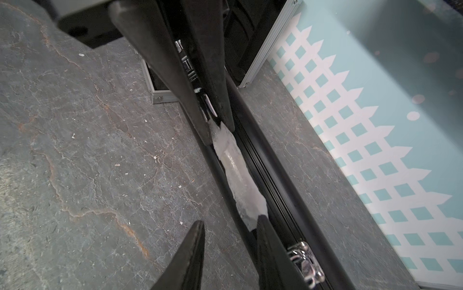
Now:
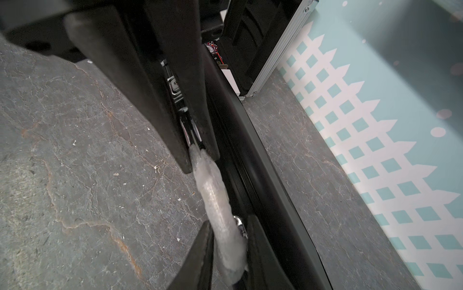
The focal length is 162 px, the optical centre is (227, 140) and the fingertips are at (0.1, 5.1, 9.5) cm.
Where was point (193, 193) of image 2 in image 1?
[193, 180]
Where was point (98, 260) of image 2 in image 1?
[106, 244]
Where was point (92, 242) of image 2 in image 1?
[99, 228]
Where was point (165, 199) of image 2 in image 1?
[166, 186]
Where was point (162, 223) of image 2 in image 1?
[165, 209]
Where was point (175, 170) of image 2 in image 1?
[174, 160]
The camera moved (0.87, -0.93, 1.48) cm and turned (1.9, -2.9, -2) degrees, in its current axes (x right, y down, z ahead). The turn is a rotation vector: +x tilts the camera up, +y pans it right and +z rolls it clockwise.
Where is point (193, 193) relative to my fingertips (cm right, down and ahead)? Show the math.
Same point in image 1: (193, 180)
Lens distortion: small
With the camera's turn undone = (193, 180) rotated by (-1.9, 2.9, 2) degrees = (200, 184)
Parallax in y = 184 − 193 = -9 px, too small to triangulate
Depth by eye ≈ 27.9 cm
Right of the camera ≈ -5.9 cm
Down from the camera ≈ 8.4 cm
From the fingertips = (right, down, depth) − fingertips = (-5.9, 8.4, 27.9) − (0.1, 5.1, 9.5) = (-6.0, 3.3, 18.4) cm
Would the fingertips close on that exact spot? no
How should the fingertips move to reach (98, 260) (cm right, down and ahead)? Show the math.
Same point in image 1: (106, 244)
Lens distortion: small
With the camera's turn undone = (106, 244) rotated by (-1.9, 2.9, 2) degrees = (112, 244)
Parallax in y = 244 − 260 = -16 px
Pixels from centre = 244 − 140 = 104 px
Depth = (focal length × move down − pixels from centre × move ahead) / parallax = (162 × (-0.93) − 104 × 1.48) / (-16) = (-150.66 − 153.92) / (-16) = -304.58 / (-16) = 19.0 cm
Right of the camera ≈ -15.2 cm
Down from the camera ≈ 13.1 cm
From the fingertips = (right, down, depth) − fingertips = (-15.2, 13.1, 19.0) − (0.1, 5.1, 9.5) = (-15.3, 8.0, 9.5) cm
Would the fingertips close on that exact spot? no
